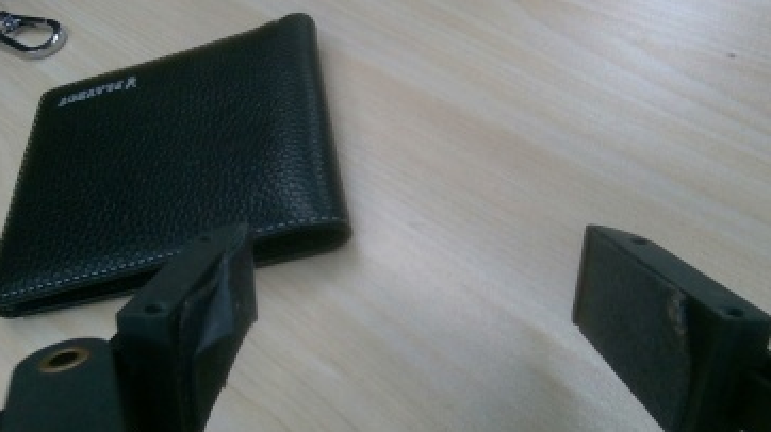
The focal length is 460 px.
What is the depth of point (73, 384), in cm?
5.6
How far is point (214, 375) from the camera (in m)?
0.08
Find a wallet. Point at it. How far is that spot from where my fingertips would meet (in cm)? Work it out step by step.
Where the fingertips would meet: pixel (408, 246), depth ≈ 11.2 cm
Wallet: pixel (182, 147), depth ≈ 15.4 cm
Ahead = object depth − fingertip depth = 15.4 − 11.2 = 4.2 cm
Right of the fingertips ≈ -7.2 cm
Down from the fingertips ≈ -3.0 cm
Straight-line distance = √(ahead² + right² + down²) = √(4.2² + (-7.2)² + (-3.0)²) = 8.9 cm
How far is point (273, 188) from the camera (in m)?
0.14
